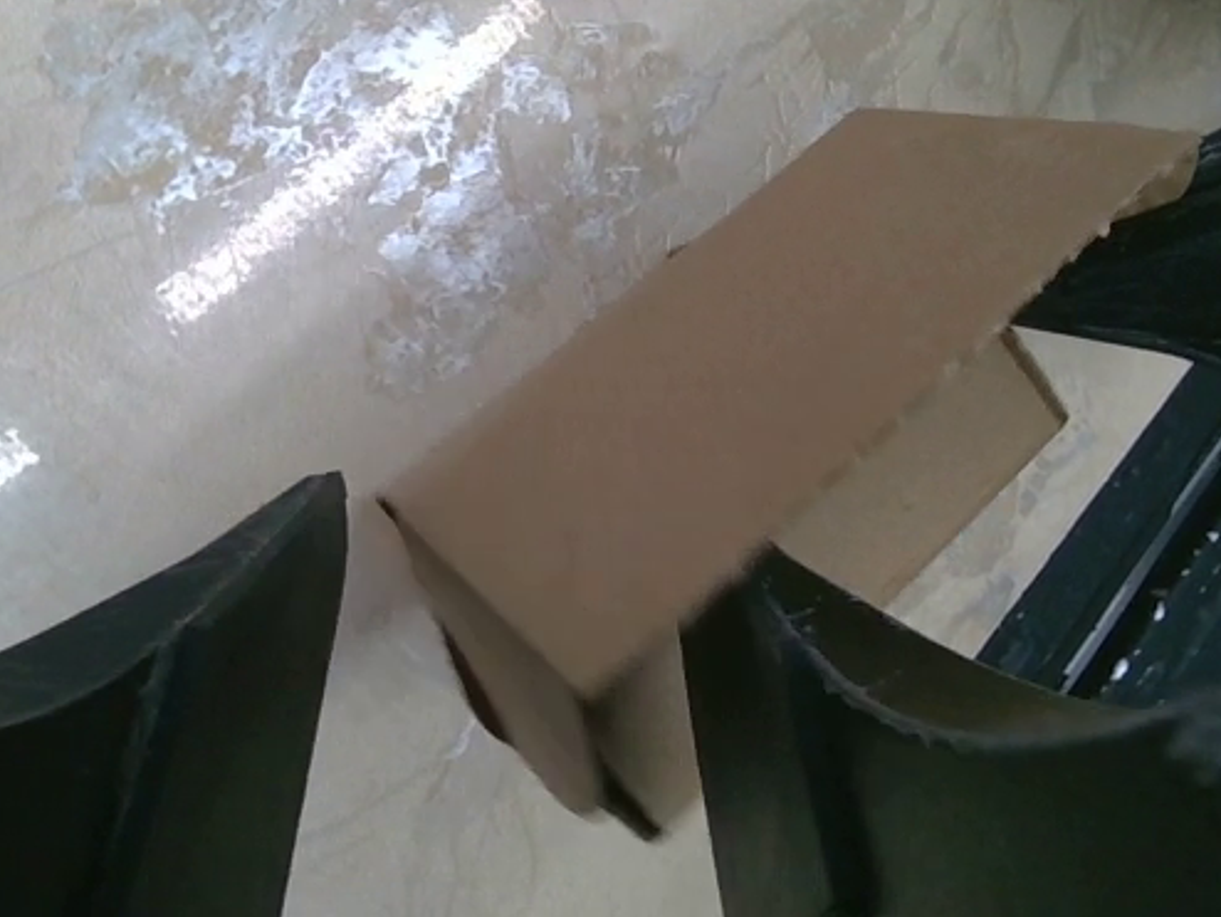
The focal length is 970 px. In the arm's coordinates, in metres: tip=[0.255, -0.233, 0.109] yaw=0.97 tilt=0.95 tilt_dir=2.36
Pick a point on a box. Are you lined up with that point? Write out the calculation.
Box: at (816, 384)
Where the gripper would land if lowered vertically: (506, 500)
Gap right in the picture ≈ 0.033 m
Gap up in the picture ≈ 0.017 m
Picture right, in the arm's axes = (cos(yaw), sin(yaw)) = (cos(0.97), sin(0.97)) = (0.565, 0.825)
Picture up, in the arm's axes = (-sin(yaw), cos(yaw)) = (-0.825, 0.565)
Move = gap right * picture right + gap up * picture up = 0.033 * (0.565, 0.825) + 0.017 * (-0.825, 0.565) = (0.005, 0.037) m
Target = tip + move = (0.255, -0.233) + (0.005, 0.037) = (0.260, -0.196) m
Distance to move = sqrt(0.005^2 + 0.037^2) = 0.037 m
Lined up (within 0.02 m)? 0.037 >= 0.02, so no
